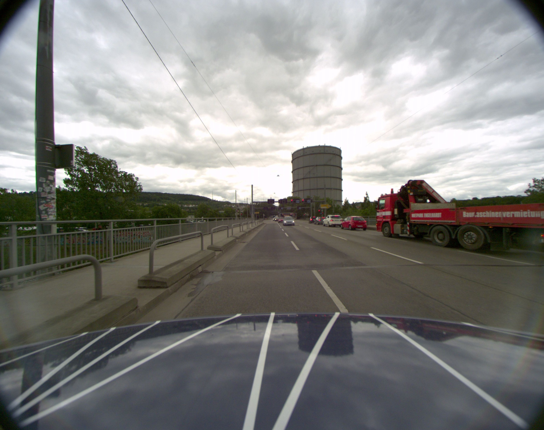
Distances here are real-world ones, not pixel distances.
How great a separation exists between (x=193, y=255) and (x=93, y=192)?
53.9 metres

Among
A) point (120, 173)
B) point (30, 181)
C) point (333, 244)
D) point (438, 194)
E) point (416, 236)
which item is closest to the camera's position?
point (30, 181)

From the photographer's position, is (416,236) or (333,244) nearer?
(333,244)

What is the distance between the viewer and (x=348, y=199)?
185 ft

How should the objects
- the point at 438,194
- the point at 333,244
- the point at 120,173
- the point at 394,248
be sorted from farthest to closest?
1. the point at 120,173
2. the point at 438,194
3. the point at 333,244
4. the point at 394,248

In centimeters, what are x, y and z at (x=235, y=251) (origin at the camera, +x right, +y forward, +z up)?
(-186, 936, -168)

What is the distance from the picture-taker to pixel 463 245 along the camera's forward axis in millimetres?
7741

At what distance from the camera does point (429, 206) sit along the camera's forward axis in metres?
10.7

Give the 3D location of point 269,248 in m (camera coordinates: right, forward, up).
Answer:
(-0.18, 9.45, -1.57)

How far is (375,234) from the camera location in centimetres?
1499

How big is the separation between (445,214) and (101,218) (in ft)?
220

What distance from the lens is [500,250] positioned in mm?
6814

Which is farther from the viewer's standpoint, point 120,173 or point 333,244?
point 120,173

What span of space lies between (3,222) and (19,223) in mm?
9537

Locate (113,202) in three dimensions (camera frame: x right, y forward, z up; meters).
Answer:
(-37.84, 45.17, 3.46)

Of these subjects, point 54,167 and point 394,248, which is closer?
point 54,167

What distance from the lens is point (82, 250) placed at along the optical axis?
204 inches

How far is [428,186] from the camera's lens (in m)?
11.1

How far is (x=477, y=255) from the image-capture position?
714 centimetres

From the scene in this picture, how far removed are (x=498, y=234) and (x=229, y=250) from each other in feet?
34.6

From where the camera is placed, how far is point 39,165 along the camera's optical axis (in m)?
4.55

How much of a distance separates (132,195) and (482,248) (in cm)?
6528

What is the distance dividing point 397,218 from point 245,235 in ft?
34.4
